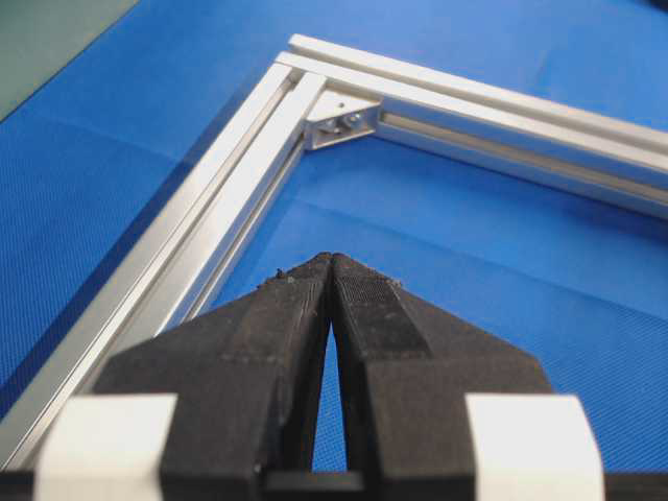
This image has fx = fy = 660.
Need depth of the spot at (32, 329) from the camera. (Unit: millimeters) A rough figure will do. 264
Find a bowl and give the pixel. Can't see any bowl.
